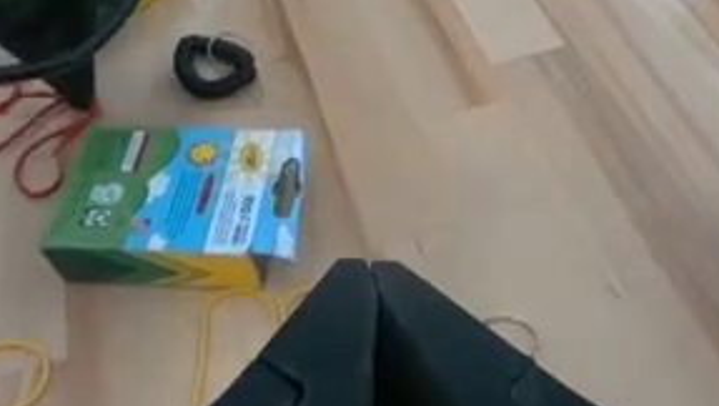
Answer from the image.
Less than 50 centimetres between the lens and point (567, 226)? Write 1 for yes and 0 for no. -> 1
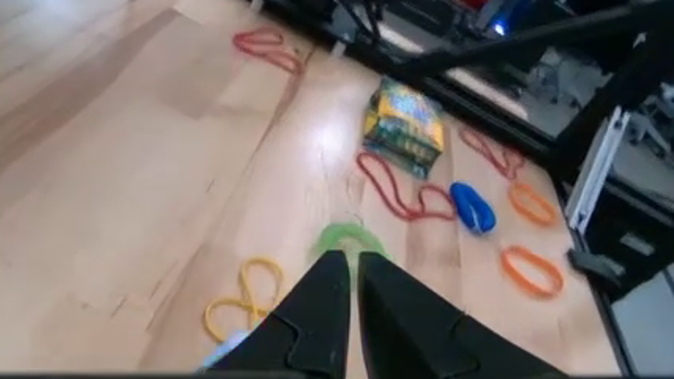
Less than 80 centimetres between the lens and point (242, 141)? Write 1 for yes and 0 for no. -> 1
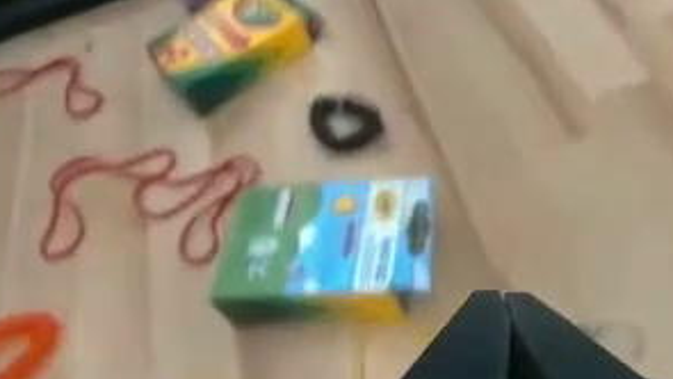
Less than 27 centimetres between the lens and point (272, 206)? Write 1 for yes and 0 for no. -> 0
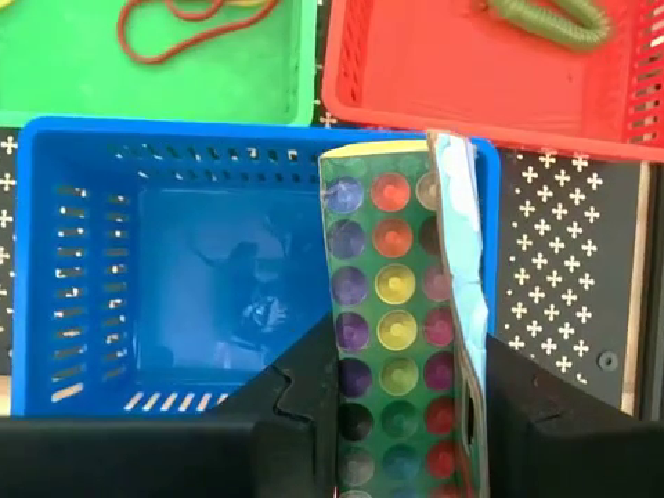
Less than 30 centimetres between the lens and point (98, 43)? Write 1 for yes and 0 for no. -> 1
